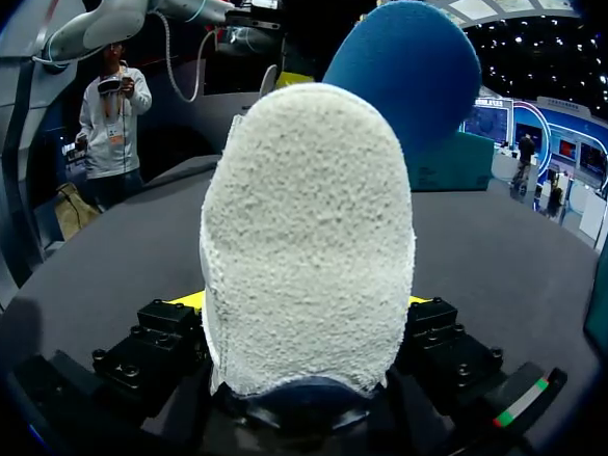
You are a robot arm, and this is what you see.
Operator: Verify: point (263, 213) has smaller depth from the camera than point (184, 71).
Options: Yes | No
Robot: Yes
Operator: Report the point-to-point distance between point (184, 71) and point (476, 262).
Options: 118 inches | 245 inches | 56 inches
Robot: 118 inches
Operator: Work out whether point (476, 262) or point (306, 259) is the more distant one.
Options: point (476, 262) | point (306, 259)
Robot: point (476, 262)
